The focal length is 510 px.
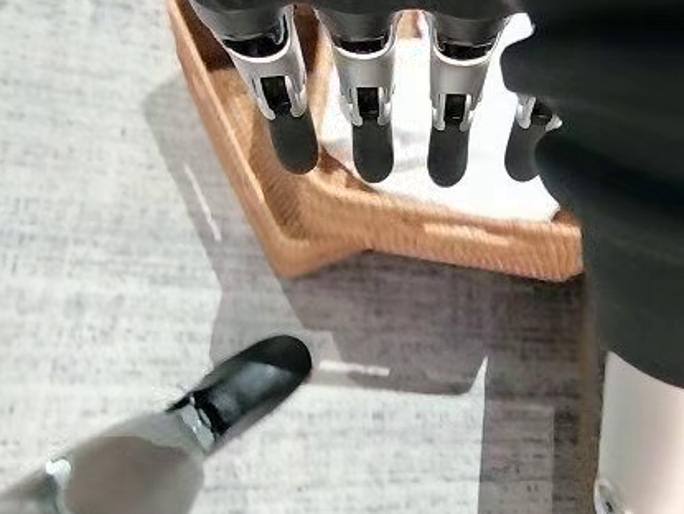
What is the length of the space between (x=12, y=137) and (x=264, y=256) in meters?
0.27

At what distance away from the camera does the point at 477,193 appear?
1.307 feet

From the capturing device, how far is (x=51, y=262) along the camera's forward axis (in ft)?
1.77

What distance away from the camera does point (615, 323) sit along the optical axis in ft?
0.19

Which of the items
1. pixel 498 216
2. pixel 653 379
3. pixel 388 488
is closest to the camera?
pixel 653 379

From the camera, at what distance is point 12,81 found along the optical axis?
57.8 centimetres

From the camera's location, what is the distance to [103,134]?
0.58 metres

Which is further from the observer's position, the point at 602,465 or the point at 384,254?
the point at 384,254

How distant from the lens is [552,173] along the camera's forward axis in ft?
0.21

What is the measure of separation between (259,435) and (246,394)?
0.06m

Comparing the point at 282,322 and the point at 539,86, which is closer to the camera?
the point at 539,86

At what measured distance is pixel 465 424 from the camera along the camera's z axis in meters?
0.54

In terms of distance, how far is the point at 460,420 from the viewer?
0.55 m

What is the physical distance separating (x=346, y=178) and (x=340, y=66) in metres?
0.28

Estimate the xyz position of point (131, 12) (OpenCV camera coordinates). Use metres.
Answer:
(-0.230, -0.271, 0.612)

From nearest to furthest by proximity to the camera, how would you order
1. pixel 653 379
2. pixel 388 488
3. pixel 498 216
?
pixel 653 379
pixel 498 216
pixel 388 488

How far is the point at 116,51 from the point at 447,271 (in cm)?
43.7

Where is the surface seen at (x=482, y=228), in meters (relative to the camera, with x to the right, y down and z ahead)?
(0.109, -0.022, 0.382)

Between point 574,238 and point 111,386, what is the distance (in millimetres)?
449

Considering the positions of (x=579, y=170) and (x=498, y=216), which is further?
(x=498, y=216)

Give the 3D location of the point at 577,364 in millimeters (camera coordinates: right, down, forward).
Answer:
(282, 129, 575)

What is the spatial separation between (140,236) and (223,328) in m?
0.13

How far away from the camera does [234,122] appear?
57.9 cm
